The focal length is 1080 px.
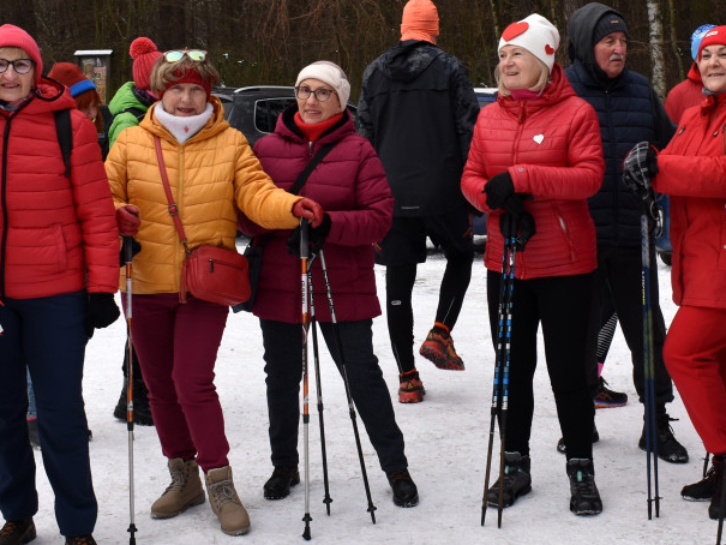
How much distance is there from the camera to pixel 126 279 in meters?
4.46

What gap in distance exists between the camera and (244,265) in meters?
4.47

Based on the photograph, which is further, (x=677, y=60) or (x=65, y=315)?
(x=677, y=60)

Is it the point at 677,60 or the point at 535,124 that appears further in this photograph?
the point at 677,60

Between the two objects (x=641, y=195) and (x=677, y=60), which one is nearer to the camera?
(x=641, y=195)

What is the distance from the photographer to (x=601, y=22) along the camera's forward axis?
4.92 m

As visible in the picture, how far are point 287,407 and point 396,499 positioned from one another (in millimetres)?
633

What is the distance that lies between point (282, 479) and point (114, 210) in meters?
1.46

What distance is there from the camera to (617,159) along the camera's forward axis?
503cm

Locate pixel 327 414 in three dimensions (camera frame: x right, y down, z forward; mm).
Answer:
(-199, 795, 6092)

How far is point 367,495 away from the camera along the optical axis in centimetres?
445

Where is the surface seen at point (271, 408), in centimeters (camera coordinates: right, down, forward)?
(-40, 60, 485)

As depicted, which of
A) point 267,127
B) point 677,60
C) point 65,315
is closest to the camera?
point 65,315

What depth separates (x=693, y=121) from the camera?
452 centimetres

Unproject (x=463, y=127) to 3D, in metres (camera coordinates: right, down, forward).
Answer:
(0.56, -0.81, 6.03)

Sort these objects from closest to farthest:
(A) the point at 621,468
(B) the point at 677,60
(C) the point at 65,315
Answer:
(C) the point at 65,315 → (A) the point at 621,468 → (B) the point at 677,60

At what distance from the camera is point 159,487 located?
5.00 meters

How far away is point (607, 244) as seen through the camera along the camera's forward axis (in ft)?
16.7

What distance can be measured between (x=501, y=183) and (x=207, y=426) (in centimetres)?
156

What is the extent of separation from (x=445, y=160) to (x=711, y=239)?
6.64 feet

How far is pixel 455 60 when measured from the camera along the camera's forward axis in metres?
6.14

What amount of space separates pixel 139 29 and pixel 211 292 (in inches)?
708

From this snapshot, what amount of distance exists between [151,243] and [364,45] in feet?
45.1
